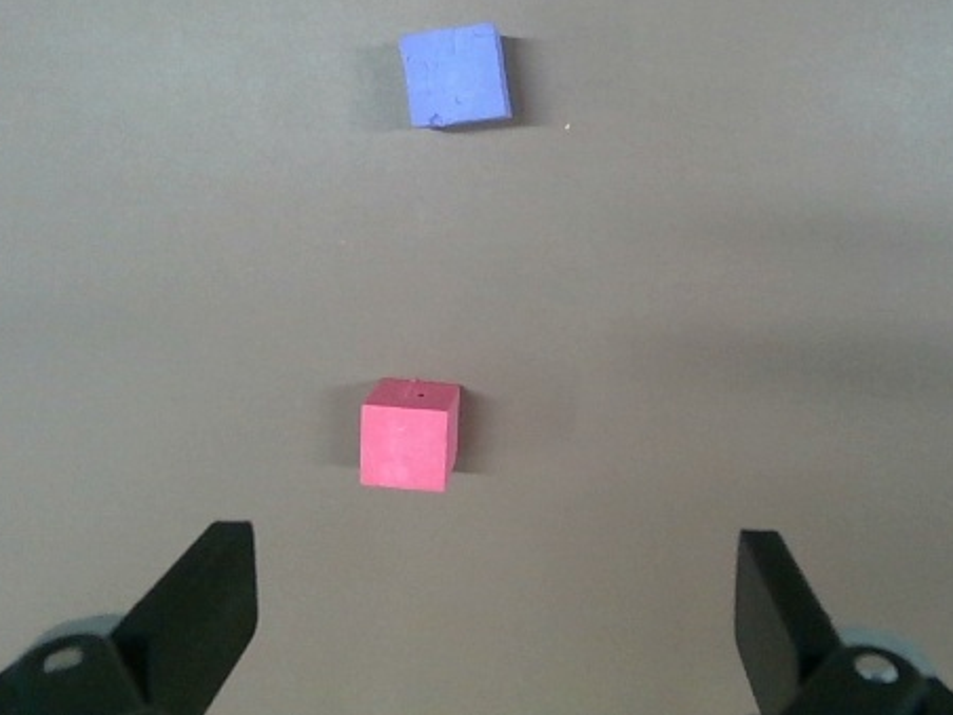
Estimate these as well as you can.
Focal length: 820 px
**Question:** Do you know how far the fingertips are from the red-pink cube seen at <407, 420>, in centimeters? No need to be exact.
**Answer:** My estimate: 41 cm.

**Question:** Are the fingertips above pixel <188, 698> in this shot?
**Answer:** Yes.

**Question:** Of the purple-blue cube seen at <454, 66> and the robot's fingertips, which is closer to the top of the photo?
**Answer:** The purple-blue cube seen at <454, 66> is nearer the top of the photo than the robot's fingertips.

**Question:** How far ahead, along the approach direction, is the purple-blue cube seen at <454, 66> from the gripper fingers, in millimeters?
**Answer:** Still 374 mm.

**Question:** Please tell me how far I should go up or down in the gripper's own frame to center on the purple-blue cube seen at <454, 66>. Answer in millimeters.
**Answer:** It's 158 mm up in the gripper's frame.

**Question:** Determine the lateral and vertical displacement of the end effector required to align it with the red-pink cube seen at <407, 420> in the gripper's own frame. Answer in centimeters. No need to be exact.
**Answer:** It's 9 cm left and 8 cm down.

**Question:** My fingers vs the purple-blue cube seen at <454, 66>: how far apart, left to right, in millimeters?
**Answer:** About 51 mm left, I think.

